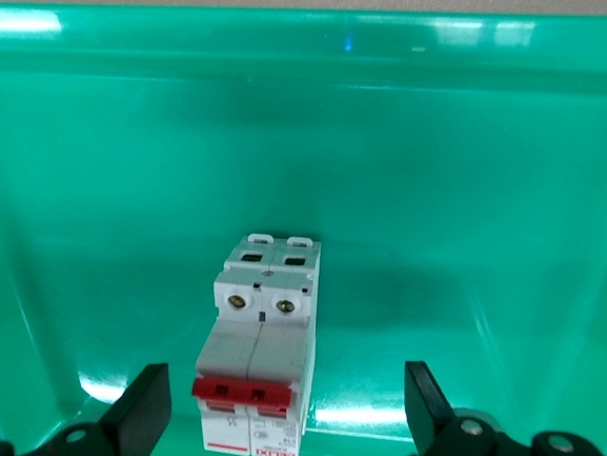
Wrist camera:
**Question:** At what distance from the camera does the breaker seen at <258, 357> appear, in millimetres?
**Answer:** 139 millimetres

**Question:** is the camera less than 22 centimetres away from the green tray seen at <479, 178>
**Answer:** yes

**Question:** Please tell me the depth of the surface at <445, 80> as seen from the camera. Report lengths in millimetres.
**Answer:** 143 millimetres

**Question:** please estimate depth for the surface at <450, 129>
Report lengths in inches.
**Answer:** 6.1 inches

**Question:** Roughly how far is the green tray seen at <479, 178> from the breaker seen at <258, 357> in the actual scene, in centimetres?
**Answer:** 11.0 centimetres

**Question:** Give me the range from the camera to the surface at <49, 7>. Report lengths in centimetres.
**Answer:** 12.9 centimetres

